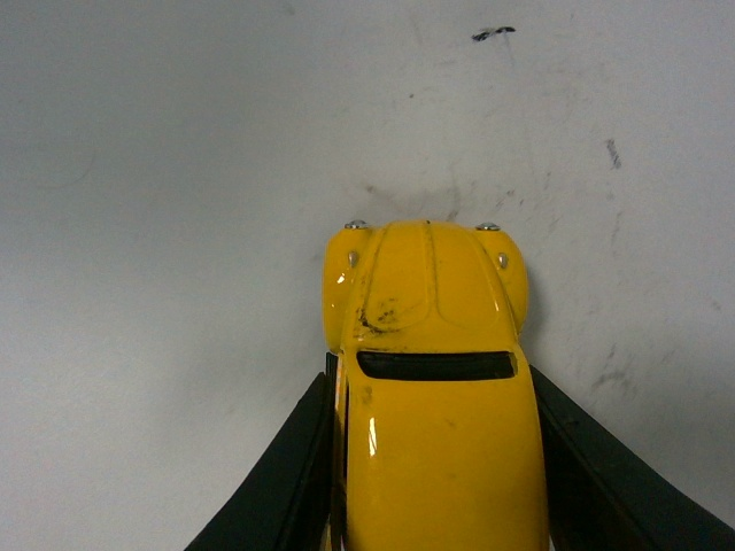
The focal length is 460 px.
sensor-to-toy at column 431, row 378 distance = 8 centimetres
3D dist point column 681, row 405 to the toy at column 431, row 378 = 8 centimetres
nearer to lens (point column 418, row 161 / point column 191, row 450) = point column 191, row 450
lens-to-point column 574, row 171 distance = 13 centimetres
depth to point column 660, row 123 = 14 centimetres
lens-to-point column 448, row 302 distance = 9 centimetres
